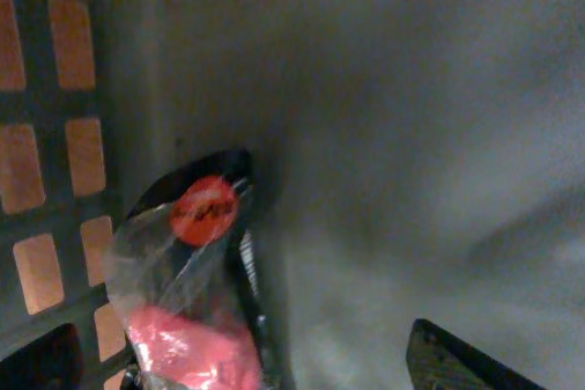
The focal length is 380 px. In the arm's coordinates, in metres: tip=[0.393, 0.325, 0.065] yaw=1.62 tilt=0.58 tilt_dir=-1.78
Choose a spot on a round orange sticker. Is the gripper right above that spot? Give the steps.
Round orange sticker: at (204, 213)
Spot straight below the gripper: (306, 278)
Offset right in the picture ≈ -0.022 m
Offset up in the picture ≈ 0.027 m
Picture right, in the arm's axes = (cos(yaw), sin(yaw)) = (cos(1.62), sin(1.62)) = (-0.049, 0.999)
Picture up, in the arm's axes = (-sin(yaw), cos(yaw)) = (-0.999, -0.049)
Move = offset right * picture right + offset up * picture up = -0.022 * (-0.049, 0.999) + 0.027 * (-0.999, -0.049) = (-0.026, -0.023) m
Target = tip + move = (0.393, 0.325) + (-0.026, -0.023) = (0.367, 0.302) m
Length of the move = sqrt((-0.026)^2 + (-0.023)^2) = 0.035 m
Lined up (within 0.02 m)? 0.035 >= 0.02, so no
